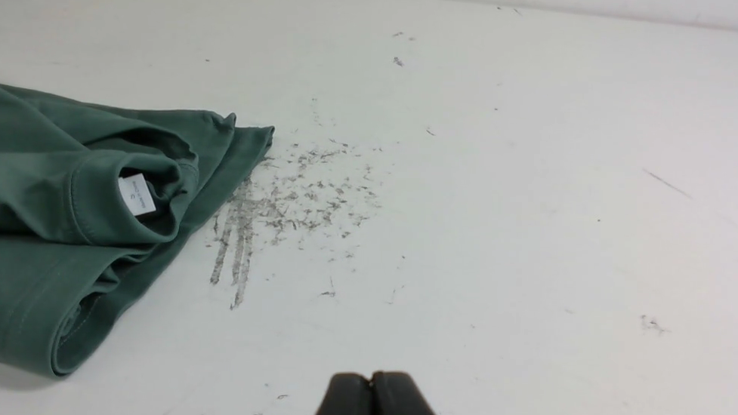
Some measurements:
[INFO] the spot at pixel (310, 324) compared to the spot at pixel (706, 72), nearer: the spot at pixel (310, 324)
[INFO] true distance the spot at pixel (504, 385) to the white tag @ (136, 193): 200 mm
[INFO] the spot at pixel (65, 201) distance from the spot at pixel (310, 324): 129 mm
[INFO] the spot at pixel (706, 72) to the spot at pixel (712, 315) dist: 354 mm
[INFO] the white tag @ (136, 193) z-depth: 341 mm
